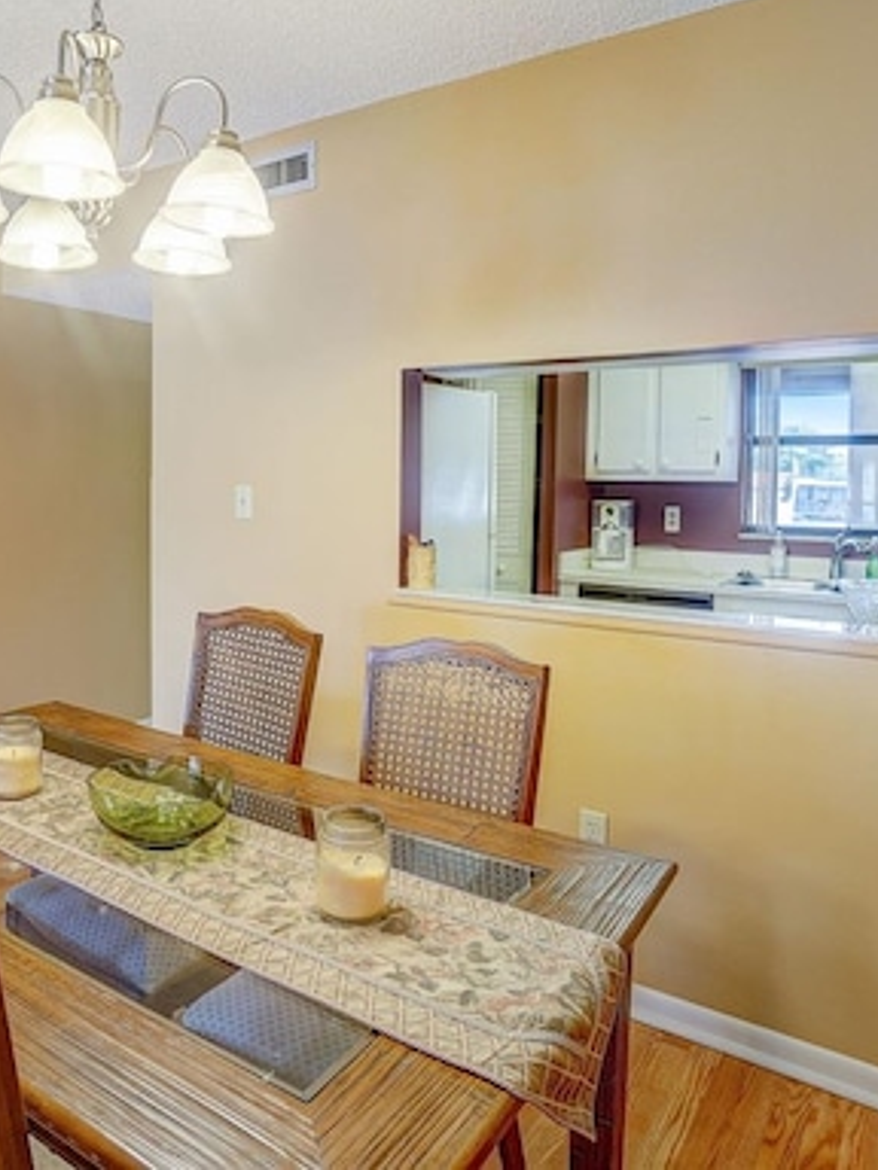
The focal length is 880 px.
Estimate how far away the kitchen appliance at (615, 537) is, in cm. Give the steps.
Endpoints: (612, 498), (612, 567)
Real span ≈ 31.7 cm
Span in the image = 567 - 498 = 69 px
Distance from the camera = focal length · real span / span in the image = 880 · 31.7 / 69 = 404.3 cm
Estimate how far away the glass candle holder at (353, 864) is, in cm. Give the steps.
Endpoints: (355, 805), (351, 923)
Real span ≈ 15.9 cm
Span in the image = √((355 - 351)² + (923 - 805)²) = 118 px
Distance from the camera = focal length · real span / span in the image = 880 · 15.9 / 118 = 118.6 cm
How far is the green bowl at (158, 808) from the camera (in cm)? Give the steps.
Endpoints: (89, 805), (230, 801)
Real span ≈ 22.8 cm
Span in the image = √((230 - 89)² + (805 - 801)²) = 141 px
Distance from the camera = focal length · real span / span in the image = 880 · 22.8 / 141 = 142.3 cm
